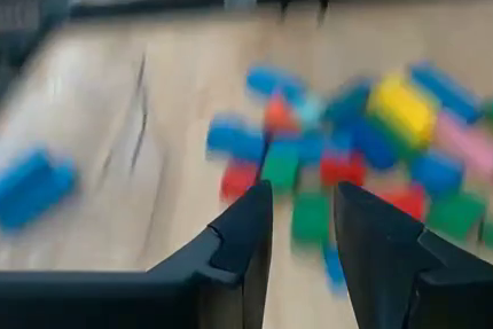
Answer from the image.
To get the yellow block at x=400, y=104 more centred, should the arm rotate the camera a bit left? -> no
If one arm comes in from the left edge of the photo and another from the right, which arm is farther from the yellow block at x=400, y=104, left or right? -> left
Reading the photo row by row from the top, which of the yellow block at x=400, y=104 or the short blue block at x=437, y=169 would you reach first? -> the yellow block
